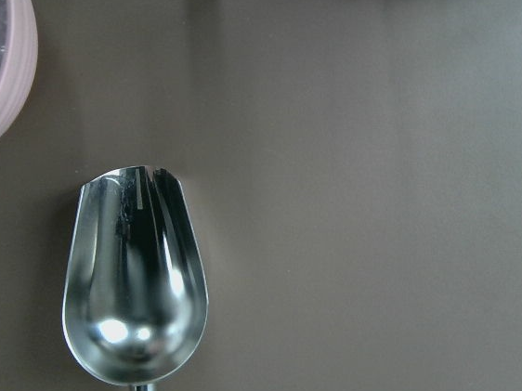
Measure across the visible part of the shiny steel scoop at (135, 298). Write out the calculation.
Actual size ≈ 15.0 cm
Opposite edges: (124, 384), (153, 168)
Size in pixels = √((153 - 124)² + (384 - 168)²) = 218 px
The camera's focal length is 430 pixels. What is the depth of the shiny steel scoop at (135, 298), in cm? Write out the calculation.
Depth = focal length × actual size / size in pixels = 430 × 15.0 / 218 = 29.6 cm
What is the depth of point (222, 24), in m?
0.32
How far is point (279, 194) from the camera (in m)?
0.33
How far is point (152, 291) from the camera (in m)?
0.31
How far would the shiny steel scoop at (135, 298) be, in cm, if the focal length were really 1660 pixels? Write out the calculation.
Depth = focal length × actual size / size in pixels = 1660 × 15.0 / 218 = 114.2 cm
